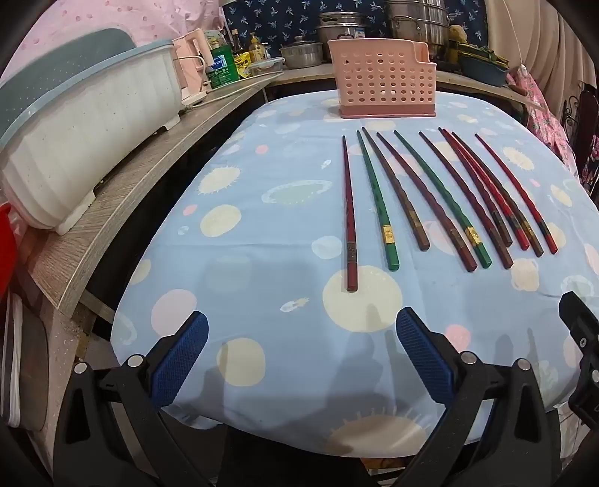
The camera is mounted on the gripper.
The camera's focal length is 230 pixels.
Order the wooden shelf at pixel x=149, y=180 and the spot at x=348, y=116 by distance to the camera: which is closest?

The wooden shelf at pixel x=149, y=180.

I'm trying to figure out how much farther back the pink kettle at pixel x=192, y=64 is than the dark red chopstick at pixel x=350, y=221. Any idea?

30.4 centimetres.

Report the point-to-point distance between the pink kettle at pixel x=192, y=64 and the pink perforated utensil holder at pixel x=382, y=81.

58.8 centimetres.

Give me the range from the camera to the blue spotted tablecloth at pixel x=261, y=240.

20.1 centimetres.

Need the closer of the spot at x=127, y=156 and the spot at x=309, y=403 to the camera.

The spot at x=309, y=403.

